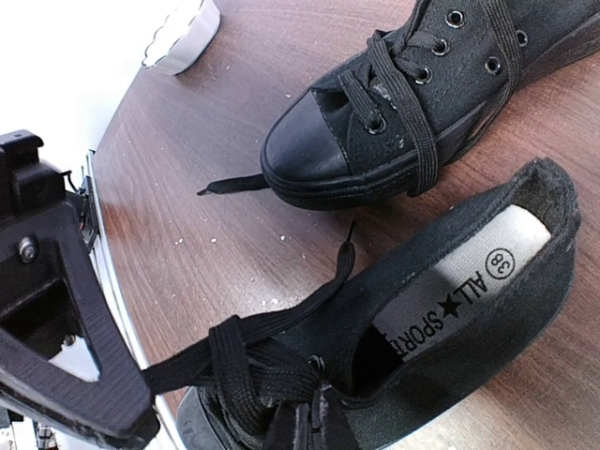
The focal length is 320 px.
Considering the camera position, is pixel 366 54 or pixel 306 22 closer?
pixel 366 54

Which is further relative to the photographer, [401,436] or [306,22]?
[306,22]

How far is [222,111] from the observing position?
0.30 meters

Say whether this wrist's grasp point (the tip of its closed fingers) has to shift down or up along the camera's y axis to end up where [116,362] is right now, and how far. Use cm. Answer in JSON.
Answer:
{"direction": "up", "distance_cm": 1.7}

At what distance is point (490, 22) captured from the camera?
3.76 inches

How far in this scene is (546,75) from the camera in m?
0.13

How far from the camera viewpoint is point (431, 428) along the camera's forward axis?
126 millimetres

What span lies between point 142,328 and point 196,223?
0.443ft

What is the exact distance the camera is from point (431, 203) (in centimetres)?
15.8

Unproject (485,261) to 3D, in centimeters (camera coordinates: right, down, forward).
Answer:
(7.4, 1.6, 11.5)

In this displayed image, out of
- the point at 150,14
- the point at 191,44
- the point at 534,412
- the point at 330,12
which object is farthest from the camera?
the point at 150,14

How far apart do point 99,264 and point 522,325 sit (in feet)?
1.62

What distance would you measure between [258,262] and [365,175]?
10.7 centimetres

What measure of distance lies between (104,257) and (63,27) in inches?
19.15

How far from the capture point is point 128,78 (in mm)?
577

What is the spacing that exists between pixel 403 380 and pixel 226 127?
0.26 m

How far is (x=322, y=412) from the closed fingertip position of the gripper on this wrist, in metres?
0.02

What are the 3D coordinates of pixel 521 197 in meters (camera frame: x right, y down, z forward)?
(0.087, -0.010, 0.107)

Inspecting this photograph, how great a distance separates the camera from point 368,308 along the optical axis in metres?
0.11

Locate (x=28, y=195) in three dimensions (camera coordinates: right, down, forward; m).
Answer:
(-0.093, -0.009, 0.079)

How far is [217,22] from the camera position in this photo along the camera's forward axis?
1.192 feet

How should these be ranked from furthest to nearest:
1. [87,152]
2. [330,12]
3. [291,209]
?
[87,152] > [330,12] > [291,209]

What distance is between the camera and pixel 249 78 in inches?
11.16

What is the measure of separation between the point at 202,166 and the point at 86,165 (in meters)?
0.51

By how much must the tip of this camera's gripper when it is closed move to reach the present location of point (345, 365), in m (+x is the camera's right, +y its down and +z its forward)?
(0.013, -0.004, 0.013)

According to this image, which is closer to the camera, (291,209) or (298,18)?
(291,209)

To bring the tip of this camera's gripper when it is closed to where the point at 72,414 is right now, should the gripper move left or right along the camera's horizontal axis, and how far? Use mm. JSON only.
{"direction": "left", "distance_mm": 58}
